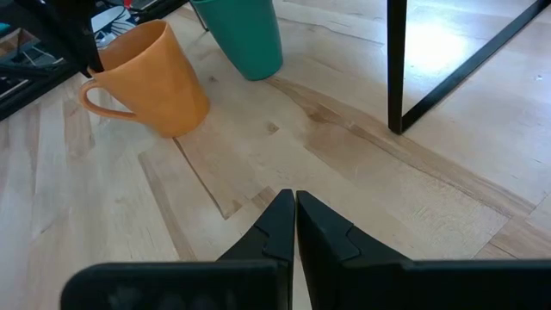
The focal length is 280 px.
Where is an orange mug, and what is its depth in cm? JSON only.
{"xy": [148, 77], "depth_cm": 25.6}
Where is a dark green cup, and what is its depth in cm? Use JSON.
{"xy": [239, 21], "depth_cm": 26.8}
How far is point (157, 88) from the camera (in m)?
0.266
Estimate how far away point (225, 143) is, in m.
0.281
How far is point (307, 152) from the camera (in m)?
0.237
